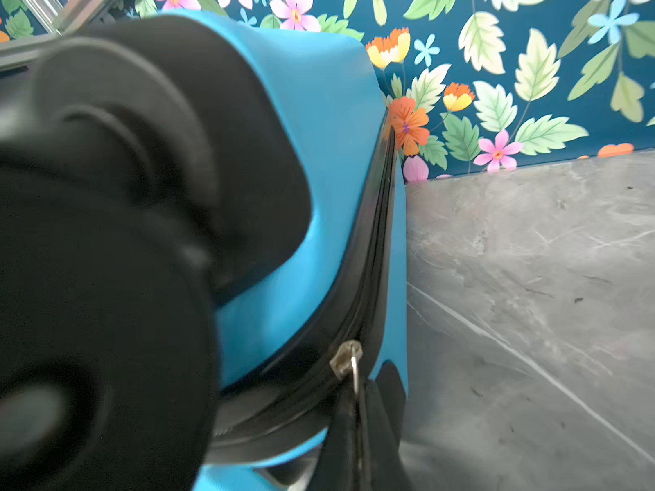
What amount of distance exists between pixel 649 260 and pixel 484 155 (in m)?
0.232

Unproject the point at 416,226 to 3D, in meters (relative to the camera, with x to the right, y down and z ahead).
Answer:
(0.116, -0.023, 0.343)

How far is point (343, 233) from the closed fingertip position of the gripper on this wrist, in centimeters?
5.3

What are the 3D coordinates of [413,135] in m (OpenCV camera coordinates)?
(0.135, -0.159, 0.412)

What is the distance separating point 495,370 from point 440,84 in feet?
1.085

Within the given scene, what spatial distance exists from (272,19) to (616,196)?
1.564 ft

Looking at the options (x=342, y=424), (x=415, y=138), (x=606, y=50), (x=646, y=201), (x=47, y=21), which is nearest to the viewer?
(x=342, y=424)

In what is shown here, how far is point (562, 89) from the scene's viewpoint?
0.962ft

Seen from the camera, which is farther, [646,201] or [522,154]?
[522,154]

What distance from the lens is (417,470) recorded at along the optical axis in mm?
174

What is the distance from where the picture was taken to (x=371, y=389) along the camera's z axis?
85mm

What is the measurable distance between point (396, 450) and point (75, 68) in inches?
4.39

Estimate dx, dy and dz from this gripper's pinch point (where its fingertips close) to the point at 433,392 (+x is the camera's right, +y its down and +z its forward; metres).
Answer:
(0.071, 0.054, 0.105)

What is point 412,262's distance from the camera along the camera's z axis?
30.4cm

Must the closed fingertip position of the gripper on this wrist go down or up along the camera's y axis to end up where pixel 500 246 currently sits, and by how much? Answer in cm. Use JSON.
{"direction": "up", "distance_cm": 4.7}

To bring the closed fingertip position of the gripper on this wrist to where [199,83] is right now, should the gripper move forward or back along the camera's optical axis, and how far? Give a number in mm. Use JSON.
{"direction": "back", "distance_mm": 26}

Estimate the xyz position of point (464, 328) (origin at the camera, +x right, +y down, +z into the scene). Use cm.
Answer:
(11.6, 6.5, 22.5)

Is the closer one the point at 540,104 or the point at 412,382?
the point at 412,382

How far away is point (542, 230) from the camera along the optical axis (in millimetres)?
258

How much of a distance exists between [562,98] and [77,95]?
42.8 cm

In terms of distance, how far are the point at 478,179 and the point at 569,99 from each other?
0.417 ft

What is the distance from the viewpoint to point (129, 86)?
6.7 cm

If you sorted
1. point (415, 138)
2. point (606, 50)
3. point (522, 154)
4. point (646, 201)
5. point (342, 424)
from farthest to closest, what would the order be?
point (415, 138), point (522, 154), point (606, 50), point (646, 201), point (342, 424)

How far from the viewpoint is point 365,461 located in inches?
2.50

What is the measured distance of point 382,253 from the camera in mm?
127

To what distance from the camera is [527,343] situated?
0.195 meters

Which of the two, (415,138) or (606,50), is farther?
(415,138)
